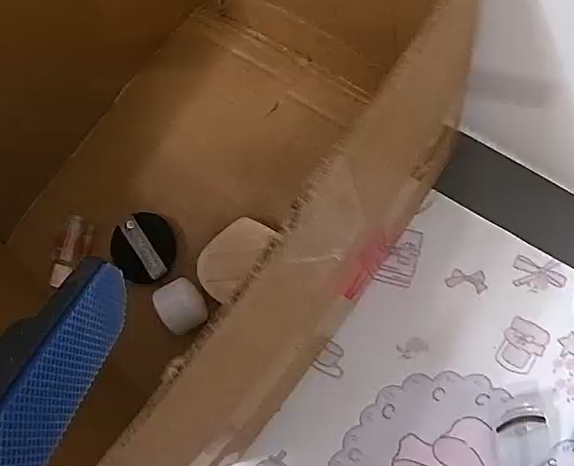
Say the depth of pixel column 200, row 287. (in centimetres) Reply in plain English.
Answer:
Relative to the camera, pixel column 200, row 287 sits at a depth of 39.5 centimetres.
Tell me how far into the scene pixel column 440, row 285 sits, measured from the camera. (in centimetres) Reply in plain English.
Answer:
The depth of pixel column 440, row 285 is 36.6 centimetres.
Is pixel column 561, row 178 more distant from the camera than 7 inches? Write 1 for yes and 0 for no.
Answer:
1
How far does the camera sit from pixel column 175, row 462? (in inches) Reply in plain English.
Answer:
Pixel column 175, row 462 lies at roughly 8.9 inches from the camera.
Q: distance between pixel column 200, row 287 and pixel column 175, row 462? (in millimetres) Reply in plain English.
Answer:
The distance separating pixel column 200, row 287 and pixel column 175, row 462 is roughly 182 millimetres.
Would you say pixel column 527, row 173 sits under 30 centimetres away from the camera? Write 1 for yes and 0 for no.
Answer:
0
